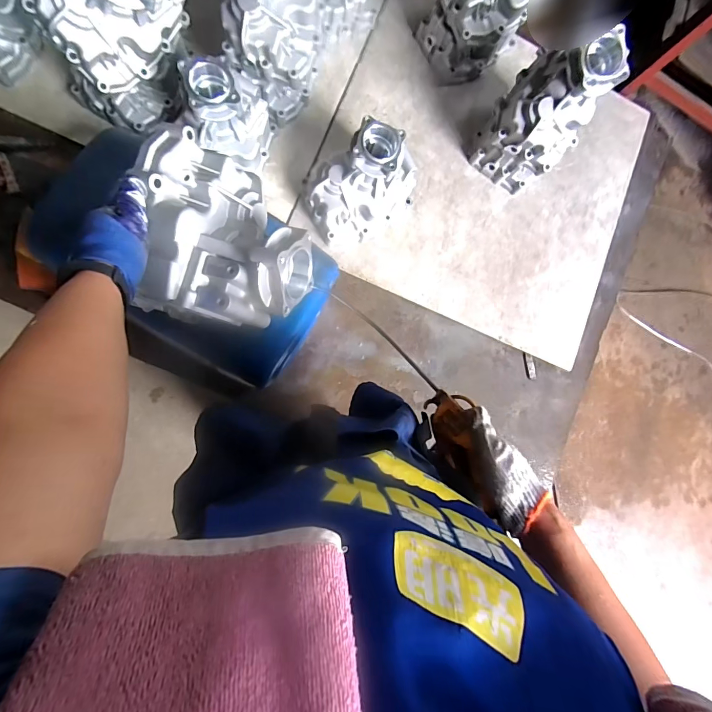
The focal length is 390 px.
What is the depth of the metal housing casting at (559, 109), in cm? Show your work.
Endpoints: (619, 24), (493, 184)
Actual size ≈ 43.8 cm
Size in pixels = √((619 - 493)² + (184 - 24)²) = 204 px
Distance = focal length × actual size / size in pixels = 390 × 43.8 / 204 = 83.7 cm
